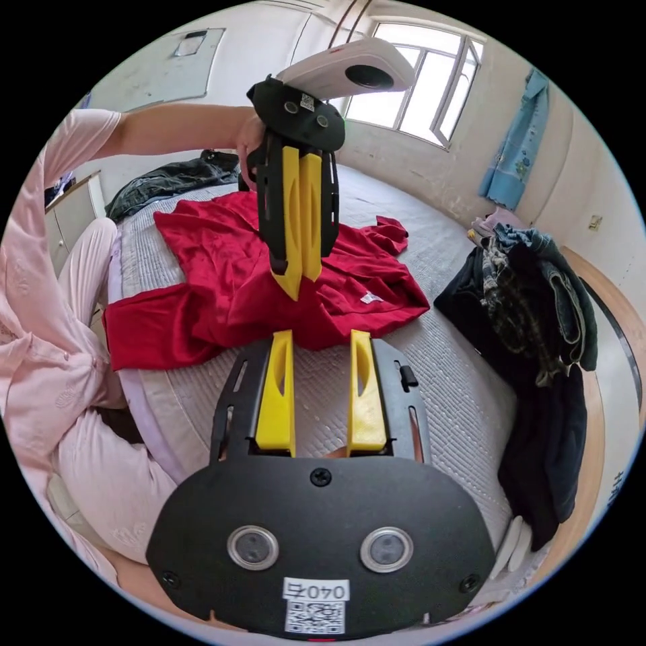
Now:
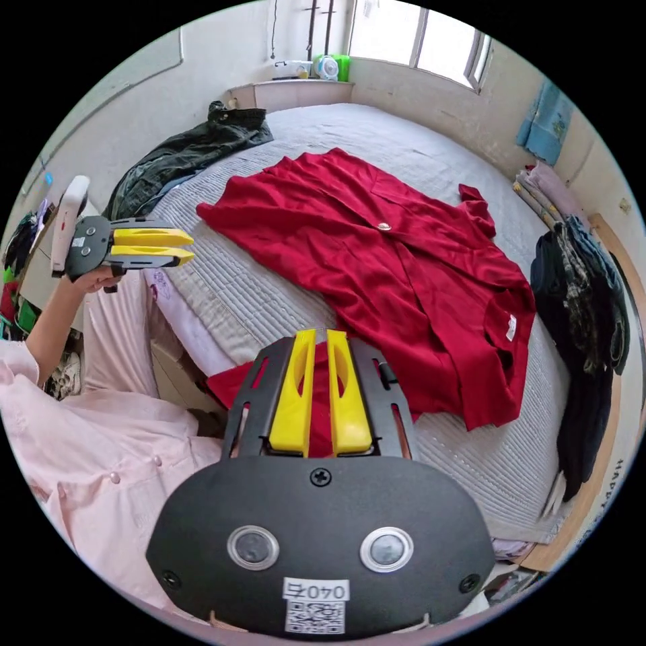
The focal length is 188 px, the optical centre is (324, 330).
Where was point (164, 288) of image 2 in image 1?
[116, 258]
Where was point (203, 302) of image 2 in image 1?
[128, 267]
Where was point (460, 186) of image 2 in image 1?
[377, 217]
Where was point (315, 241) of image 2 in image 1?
[202, 237]
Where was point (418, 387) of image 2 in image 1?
[205, 321]
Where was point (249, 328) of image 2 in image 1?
[140, 281]
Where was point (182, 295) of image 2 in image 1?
[121, 263]
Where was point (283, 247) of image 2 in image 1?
[182, 240]
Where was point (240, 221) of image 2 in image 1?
[171, 225]
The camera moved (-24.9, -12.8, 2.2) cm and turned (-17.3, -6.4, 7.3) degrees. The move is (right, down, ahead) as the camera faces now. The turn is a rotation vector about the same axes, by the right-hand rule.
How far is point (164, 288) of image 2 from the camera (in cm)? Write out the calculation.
Match in image 1: (116, 258)
Lens distortion: too large to triangulate
Depth by eye ≈ 26.3 cm
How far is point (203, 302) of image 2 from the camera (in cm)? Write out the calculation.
Match in image 1: (128, 267)
Lens distortion: too large to triangulate
Depth by eye ≈ 25.4 cm
